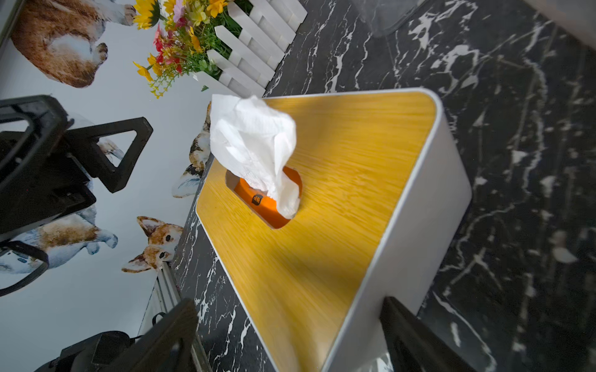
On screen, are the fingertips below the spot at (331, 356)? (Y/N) N
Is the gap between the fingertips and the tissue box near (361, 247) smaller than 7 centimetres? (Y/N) Y
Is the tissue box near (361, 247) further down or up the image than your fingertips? up
